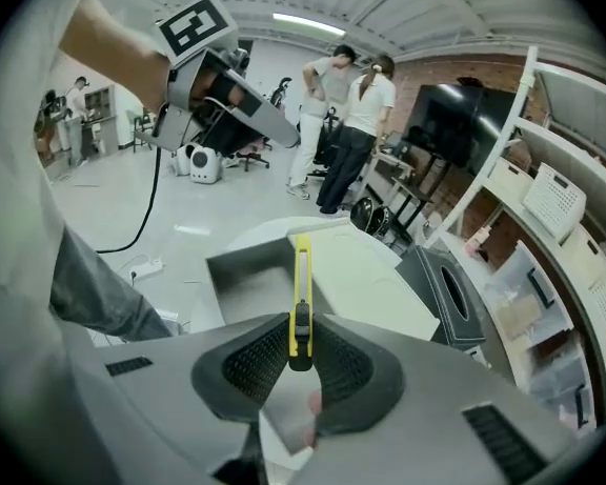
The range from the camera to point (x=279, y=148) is 3.3 metres.
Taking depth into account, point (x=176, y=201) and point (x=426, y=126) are 2.6 metres apart.
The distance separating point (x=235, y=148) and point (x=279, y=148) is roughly 3.8 metres.
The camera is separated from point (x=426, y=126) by 1.1 metres.
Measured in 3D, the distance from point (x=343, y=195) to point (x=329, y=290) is 1.6 metres.
